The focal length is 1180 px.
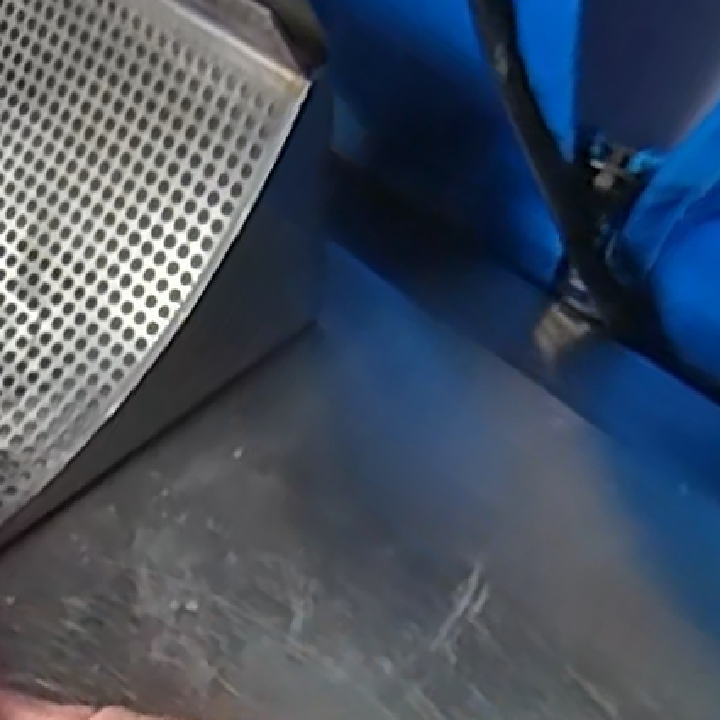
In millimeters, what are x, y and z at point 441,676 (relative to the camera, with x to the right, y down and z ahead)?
(13, 52, 192)

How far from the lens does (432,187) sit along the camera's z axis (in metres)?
0.29

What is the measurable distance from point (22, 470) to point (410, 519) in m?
0.07

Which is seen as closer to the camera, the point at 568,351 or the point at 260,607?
the point at 260,607

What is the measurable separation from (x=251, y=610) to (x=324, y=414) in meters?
0.04

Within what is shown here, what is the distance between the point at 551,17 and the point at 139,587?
118mm

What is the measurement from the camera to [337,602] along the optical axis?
20.0 centimetres

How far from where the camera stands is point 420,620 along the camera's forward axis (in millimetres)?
199

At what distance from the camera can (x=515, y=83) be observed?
0.22 meters

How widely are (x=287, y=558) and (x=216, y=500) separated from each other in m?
0.02

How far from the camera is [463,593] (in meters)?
0.20

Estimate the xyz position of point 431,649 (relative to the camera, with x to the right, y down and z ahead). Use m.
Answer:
(0.012, 0.048, 0.196)

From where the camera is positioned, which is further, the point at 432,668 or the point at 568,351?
the point at 568,351

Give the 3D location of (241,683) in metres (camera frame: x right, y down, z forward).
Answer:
(-0.019, 0.053, 0.189)

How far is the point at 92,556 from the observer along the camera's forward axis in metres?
0.20

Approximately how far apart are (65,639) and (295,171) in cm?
8.8

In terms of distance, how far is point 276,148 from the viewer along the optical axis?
200 millimetres

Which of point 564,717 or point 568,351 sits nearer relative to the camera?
point 564,717

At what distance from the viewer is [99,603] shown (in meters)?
0.20

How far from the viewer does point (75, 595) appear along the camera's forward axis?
198mm

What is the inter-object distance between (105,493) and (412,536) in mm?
56
